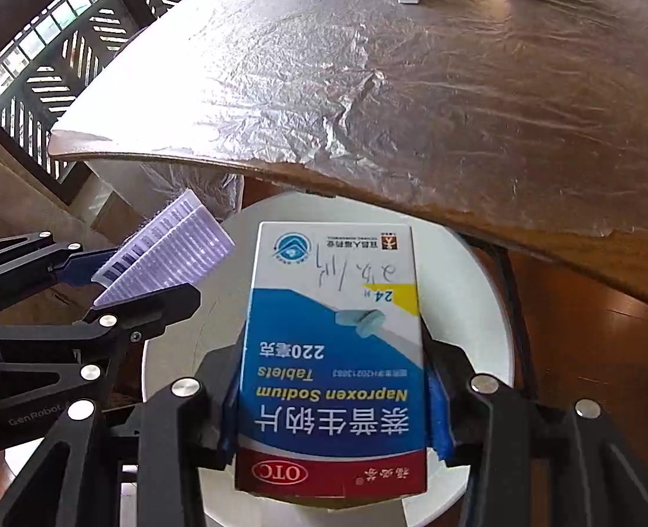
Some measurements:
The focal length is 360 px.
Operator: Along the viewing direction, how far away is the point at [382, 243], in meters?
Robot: 0.099
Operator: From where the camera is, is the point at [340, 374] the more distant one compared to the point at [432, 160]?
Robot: Nope
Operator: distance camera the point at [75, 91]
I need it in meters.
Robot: 0.944
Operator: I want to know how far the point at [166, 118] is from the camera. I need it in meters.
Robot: 0.227
